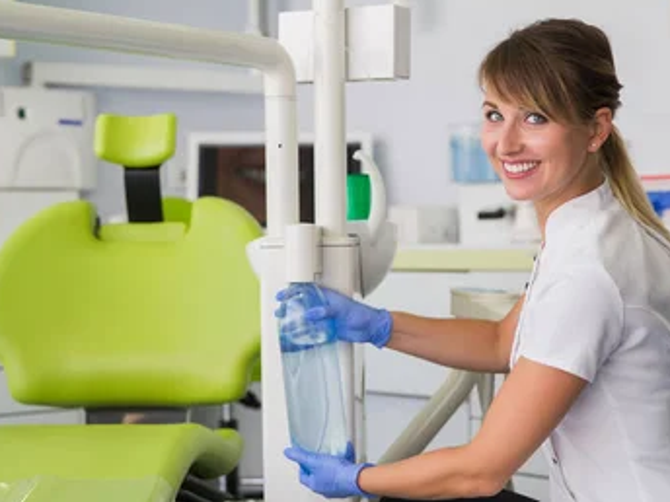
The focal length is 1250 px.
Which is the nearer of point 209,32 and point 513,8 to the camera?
point 209,32

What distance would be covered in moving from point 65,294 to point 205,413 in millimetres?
380

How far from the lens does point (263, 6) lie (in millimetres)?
4851

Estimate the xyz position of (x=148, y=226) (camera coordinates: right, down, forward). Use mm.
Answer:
(-355, -46, 2370)

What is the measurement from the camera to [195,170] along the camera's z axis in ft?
14.4

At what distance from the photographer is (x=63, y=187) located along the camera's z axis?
171 inches

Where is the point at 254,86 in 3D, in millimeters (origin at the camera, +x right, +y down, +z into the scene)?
(-312, -636, 4802)

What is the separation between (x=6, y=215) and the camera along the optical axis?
13.8ft

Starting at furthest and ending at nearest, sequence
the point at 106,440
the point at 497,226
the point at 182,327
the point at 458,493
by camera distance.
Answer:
1. the point at 497,226
2. the point at 182,327
3. the point at 106,440
4. the point at 458,493

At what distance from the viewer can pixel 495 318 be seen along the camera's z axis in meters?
2.35

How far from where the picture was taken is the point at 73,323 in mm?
2227

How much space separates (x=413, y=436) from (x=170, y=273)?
1.76ft

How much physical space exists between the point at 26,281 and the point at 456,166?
223 centimetres

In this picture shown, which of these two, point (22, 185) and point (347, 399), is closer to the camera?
point (347, 399)

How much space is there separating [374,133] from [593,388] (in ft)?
10.1

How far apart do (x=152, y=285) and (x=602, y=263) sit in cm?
100

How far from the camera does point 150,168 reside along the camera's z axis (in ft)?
7.55

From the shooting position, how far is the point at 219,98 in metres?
4.88

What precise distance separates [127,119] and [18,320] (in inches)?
16.0

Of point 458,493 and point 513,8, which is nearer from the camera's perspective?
point 458,493

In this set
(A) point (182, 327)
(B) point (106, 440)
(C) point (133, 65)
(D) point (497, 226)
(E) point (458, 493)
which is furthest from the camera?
(C) point (133, 65)

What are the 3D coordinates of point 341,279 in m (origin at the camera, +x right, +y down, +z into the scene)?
(0.01, 0.04, 1.66)

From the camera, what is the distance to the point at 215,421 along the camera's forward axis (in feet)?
8.20
